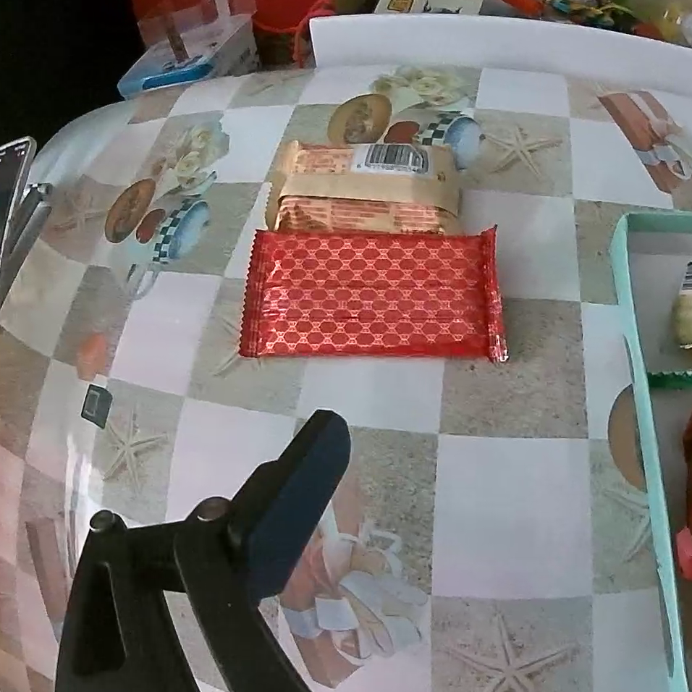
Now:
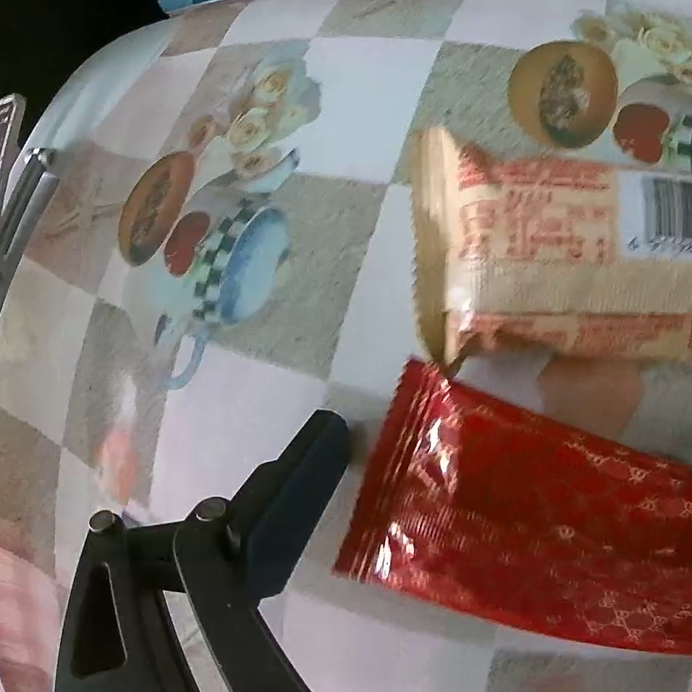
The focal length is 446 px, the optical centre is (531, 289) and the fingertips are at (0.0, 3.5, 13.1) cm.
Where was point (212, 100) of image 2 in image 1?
[165, 149]
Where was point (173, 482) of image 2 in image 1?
[128, 351]
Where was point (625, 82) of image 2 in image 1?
[396, 111]
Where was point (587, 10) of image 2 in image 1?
[382, 74]
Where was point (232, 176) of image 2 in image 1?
[179, 189]
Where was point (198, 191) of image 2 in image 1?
[158, 198]
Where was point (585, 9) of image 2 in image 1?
[382, 73]
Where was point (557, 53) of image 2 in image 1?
[357, 102]
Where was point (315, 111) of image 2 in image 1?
[226, 150]
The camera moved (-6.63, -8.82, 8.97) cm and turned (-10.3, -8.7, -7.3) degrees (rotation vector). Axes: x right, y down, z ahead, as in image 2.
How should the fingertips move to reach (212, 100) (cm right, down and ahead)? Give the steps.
Same point in image 1: (165, 149)
Lens distortion: too large to triangulate
Depth by eye ~ 15.1 cm
Right of the camera ~ -14.5 cm
Down from the camera ~ -8.6 cm
From the fingertips = (right, down, depth) - fingertips = (-14.5, -8.6, 15.1) - (0.0, 3.5, 13.1) = (-14.5, -12.1, 2.0) cm
Between the fingers? no
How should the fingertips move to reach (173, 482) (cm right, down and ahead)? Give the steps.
Same point in image 1: (128, 351)
Lens distortion: too large to triangulate
Depth by eye ~ 10.2 cm
Right of the camera ~ -11.9 cm
Down from the camera ~ 6.5 cm
From the fingertips = (right, down, depth) - fingertips = (-11.9, 6.5, 10.2) - (0.0, 3.5, 13.1) = (-11.9, 3.0, -2.9) cm
Between the fingers? no
